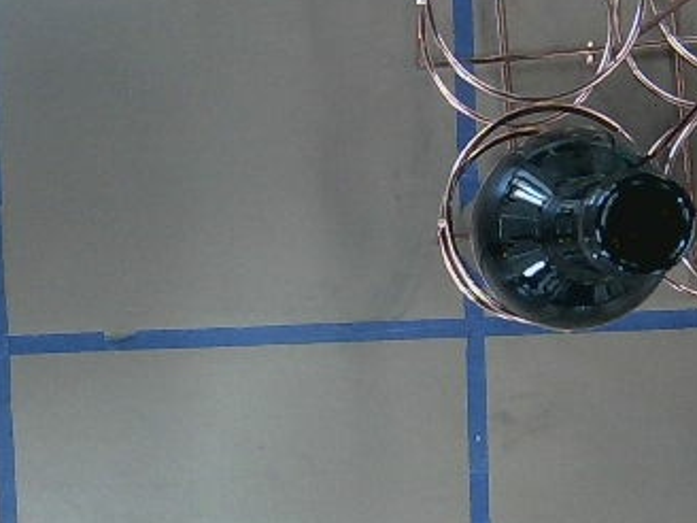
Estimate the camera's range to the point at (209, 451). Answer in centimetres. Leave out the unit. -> 50.8
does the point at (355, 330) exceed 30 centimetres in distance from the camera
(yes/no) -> yes
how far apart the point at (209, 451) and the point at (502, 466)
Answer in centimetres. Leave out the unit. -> 15.2
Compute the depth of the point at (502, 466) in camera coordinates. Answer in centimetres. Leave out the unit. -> 49.6
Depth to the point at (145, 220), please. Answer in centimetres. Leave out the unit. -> 51.4
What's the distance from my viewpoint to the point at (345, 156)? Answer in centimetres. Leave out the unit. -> 50.7
